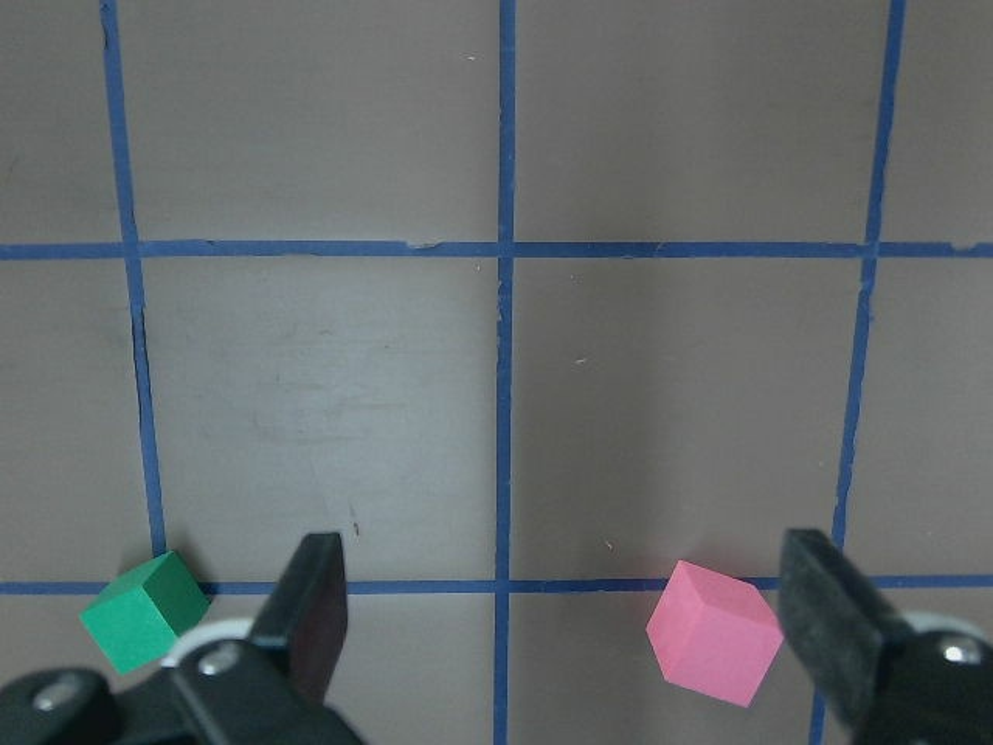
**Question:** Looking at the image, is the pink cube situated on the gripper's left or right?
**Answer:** right

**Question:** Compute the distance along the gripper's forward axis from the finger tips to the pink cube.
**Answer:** 0.267 meters

